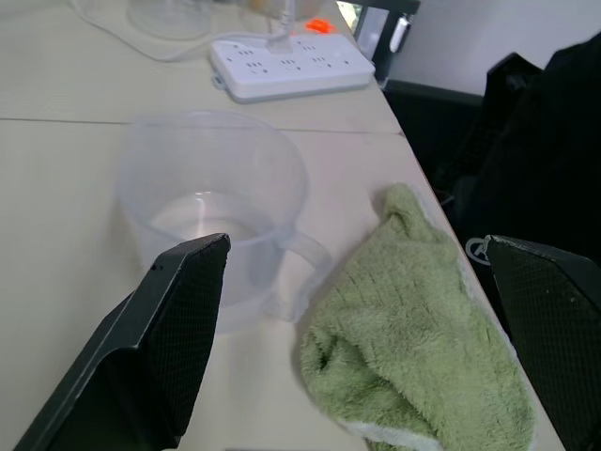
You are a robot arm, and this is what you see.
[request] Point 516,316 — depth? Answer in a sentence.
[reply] The camera sees point 516,316 at a depth of 8.5 centimeters.
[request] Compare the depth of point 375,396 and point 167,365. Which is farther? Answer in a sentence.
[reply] Looking at point 375,396 and point 167,365, the one further back is point 375,396.
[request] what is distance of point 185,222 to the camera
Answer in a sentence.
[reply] From the look of it, point 185,222 is 27.1 centimeters from the camera.
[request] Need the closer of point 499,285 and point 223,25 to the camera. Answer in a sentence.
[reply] Of point 499,285 and point 223,25, nearest the camera position is point 499,285.
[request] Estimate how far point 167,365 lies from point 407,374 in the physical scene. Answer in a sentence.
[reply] The 3D distance between point 407,374 and point 167,365 comes to 16.7 centimeters.
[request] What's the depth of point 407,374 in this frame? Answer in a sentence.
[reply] The distance between the lens and point 407,374 is 19.8 centimeters.
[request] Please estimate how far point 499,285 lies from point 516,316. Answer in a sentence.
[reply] Taking depth into account, point 499,285 and point 516,316 are 1.0 centimeters apart.
